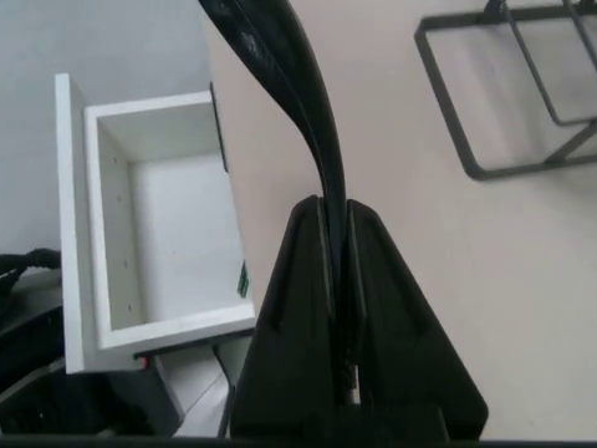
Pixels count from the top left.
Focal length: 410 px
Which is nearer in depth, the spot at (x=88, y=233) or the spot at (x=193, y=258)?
the spot at (x=88, y=233)

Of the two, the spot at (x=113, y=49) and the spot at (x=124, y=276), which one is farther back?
the spot at (x=113, y=49)

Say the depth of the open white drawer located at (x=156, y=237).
61.1 cm

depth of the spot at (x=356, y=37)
24.4 cm

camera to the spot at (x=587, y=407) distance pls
18.5 cm

